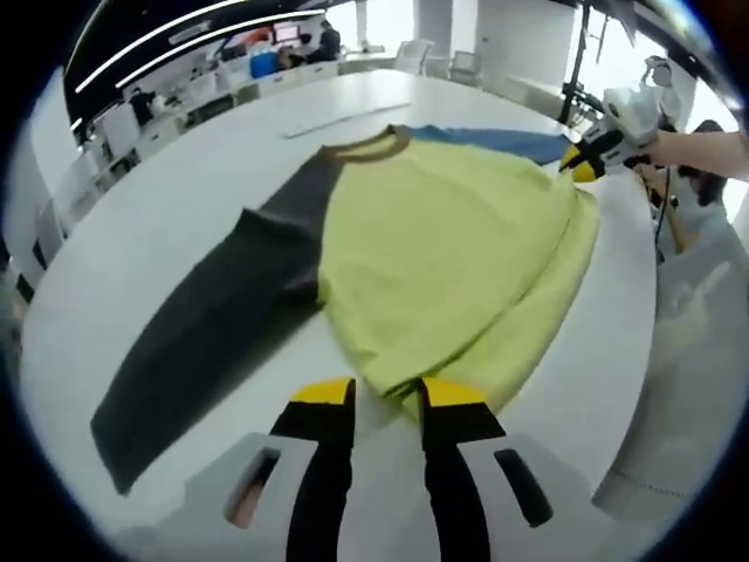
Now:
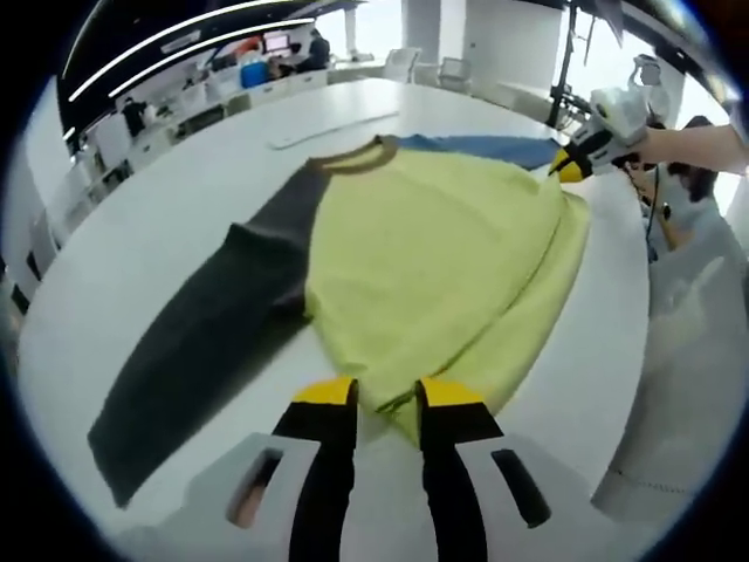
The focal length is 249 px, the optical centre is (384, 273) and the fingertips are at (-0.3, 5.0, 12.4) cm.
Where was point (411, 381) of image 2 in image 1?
[419, 369]
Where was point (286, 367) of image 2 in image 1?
[295, 352]
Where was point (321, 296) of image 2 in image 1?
[333, 282]
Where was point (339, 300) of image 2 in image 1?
[352, 285]
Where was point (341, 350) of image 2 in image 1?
[351, 337]
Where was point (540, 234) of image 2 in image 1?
[551, 230]
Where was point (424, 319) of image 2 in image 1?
[435, 307]
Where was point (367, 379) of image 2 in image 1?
[375, 367]
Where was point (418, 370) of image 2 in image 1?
[426, 360]
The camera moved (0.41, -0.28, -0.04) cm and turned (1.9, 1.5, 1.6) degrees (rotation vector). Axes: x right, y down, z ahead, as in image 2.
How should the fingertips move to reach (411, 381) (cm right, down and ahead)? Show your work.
Same point in image 1: (419, 369)
Lens distortion: small
With the camera's turn undone = (419, 369) rotated by (-1.9, -1.5, -1.6) degrees = (416, 377)
Disparity in x = 416 - 411 = 5 px, too small to triangulate
Depth: about 13.0 cm
Right of the camera: about 1.5 cm
Down from the camera: about 6.0 cm
From the fingertips = (right, down, depth) - fingertips = (1.5, 6.0, 13.0) - (-0.3, 5.0, 12.4) = (1.8, 1.0, 0.6) cm
Would closing now pinch that exact spot? maybe
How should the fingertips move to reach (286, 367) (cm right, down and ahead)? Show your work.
Same point in image 1: (295, 352)
Lens distortion: too large to triangulate
Depth: about 14.3 cm
Right of the camera: about -6.3 cm
Down from the camera: about 6.0 cm
From the fingertips = (right, down, depth) - fingertips = (-6.3, 6.0, 14.3) - (-0.3, 5.0, 12.4) = (-6.0, 1.0, 1.9) cm
Would closing now pinch that exact spot? no
